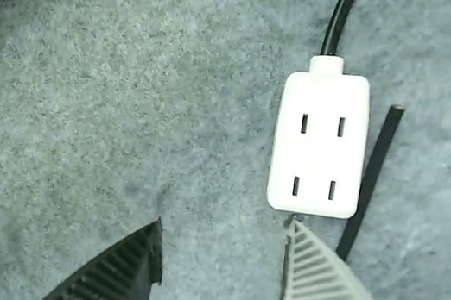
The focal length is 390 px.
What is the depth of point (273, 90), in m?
0.154
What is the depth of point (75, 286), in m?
0.098
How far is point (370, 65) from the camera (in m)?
0.144
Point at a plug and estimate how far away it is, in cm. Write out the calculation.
Location: (321, 133)
Edges: (309, 213), (332, 56)
Apparent span = √((332 − 309)² + (213 − 56)²) = 159 px
Actual span ≈ 5.6 cm
Depth = focal length × actual span ÷ apparent span = 390 × 5.6 ÷ 159 = 13.7 cm
